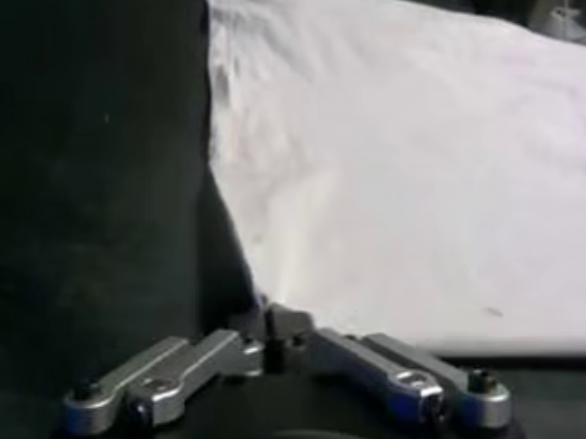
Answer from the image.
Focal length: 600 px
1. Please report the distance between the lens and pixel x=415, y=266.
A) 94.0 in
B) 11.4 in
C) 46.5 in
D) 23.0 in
B)
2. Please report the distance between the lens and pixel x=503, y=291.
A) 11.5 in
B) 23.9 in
A)
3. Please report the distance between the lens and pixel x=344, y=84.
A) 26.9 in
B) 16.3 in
B)
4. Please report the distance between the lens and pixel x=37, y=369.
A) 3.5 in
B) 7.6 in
B)
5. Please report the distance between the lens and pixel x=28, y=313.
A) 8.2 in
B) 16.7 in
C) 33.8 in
A)
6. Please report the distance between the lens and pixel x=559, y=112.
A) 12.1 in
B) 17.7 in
B)
